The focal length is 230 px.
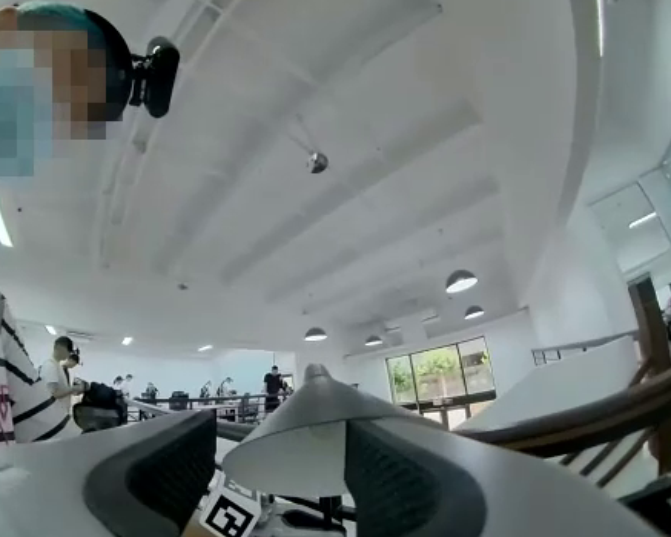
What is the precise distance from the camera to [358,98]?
2.494 metres

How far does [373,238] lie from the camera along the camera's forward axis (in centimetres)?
470.3

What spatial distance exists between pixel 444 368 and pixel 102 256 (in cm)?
934.6

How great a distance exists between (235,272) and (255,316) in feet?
5.188

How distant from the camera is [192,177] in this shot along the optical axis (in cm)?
274.0

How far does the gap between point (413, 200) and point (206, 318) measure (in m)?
5.049

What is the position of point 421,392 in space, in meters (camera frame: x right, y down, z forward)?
(2.895, 3.806, 6.785)

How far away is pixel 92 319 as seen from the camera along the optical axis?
121.34 inches

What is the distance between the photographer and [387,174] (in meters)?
3.547

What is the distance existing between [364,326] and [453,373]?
10.378 ft

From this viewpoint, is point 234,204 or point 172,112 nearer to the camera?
point 172,112

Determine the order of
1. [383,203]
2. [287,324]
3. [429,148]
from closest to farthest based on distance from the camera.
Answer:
[429,148]
[383,203]
[287,324]

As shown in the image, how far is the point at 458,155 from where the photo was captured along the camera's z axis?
11.160ft

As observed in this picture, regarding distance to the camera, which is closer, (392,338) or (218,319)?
(218,319)

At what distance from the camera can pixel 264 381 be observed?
574.5 centimetres

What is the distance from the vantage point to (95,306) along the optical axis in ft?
10.353

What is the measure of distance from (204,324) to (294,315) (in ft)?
8.389

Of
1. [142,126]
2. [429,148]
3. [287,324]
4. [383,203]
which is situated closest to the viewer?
[142,126]

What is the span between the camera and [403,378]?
711.0 cm

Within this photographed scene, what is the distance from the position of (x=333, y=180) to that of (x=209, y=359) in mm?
5409

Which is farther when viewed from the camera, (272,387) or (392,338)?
(392,338)

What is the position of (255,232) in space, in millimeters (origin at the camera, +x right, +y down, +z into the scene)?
(-1396, -673, 3968)

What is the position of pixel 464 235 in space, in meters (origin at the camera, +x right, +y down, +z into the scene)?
(2.747, -0.736, 4.868)
